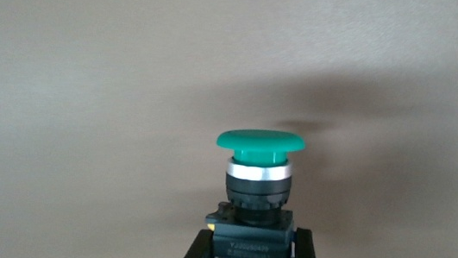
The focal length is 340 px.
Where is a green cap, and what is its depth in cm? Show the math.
Location: (259, 143)
Edges: (224, 148), (303, 148)
Apparent size = 303 - 224 = 79 px
Real size ≈ 3.5 cm
Depth = focal length × real size / apparent size = 340 × 3.5 / 79 = 15.1 cm
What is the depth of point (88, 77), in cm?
24.6
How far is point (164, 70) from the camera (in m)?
0.235
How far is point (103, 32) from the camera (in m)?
0.238
